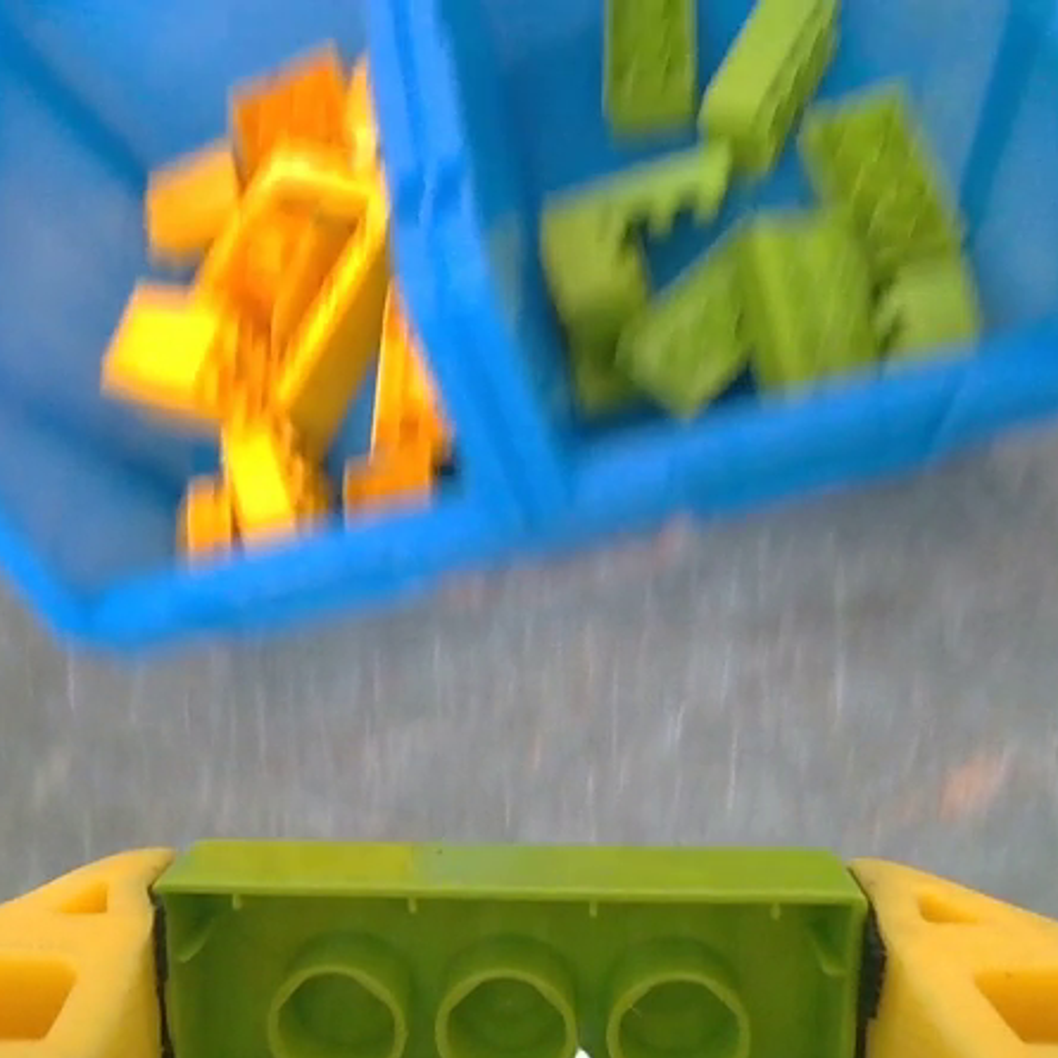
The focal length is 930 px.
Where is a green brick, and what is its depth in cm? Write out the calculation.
Pixel: (647, 58)
Edges: (605, 67), (695, 67)
Span in pixels = 695 - 605 = 90 px
Actual span ≈ 3.3 cm
Distance from the camera = focal length · actual span / span in pixels = 930 · 3.3 / 90 = 34.1 cm
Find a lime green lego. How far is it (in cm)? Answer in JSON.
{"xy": [400, 992], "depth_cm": 7.8}
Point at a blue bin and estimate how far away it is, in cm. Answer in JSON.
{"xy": [1023, 84], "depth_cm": 21.6}
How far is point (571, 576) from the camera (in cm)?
30.5
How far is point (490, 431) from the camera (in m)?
0.237
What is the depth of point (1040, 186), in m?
0.221
